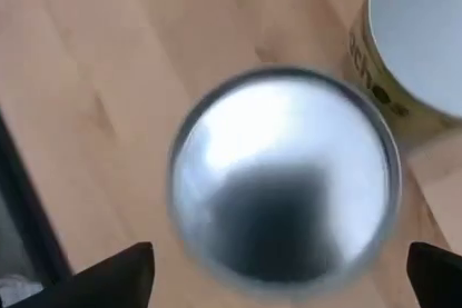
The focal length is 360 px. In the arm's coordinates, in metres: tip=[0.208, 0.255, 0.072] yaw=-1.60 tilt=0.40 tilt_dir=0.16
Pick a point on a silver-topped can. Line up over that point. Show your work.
Silver-topped can: at (283, 175)
Where the gripper would land: (287, 255)
Gap right in the image ≈ -0.001 m
Gap up in the image ≈ 0.023 m
Image right, in the arm's axes = (cos(yaw), sin(yaw)) = (cos(-1.60), sin(-1.60)) = (-0.029, -1.000)
Image up, in the arm's axes = (-sin(yaw), cos(yaw)) = (1.000, -0.029)
Move = gap right · image right + gap up · image up = -0.001 · (-0.029, -1.000) + 0.023 · (1.000, -0.029) = (0.023, 0.000) m
Goal = tip + move = (0.208, 0.255) + (0.023, 0.000) = (0.231, 0.255) m
Length of the move = √(0.023² + 0.000²) = 0.023 m
Already lined up (within 0.02 m)? 0.023 ≥ 0.02, so no
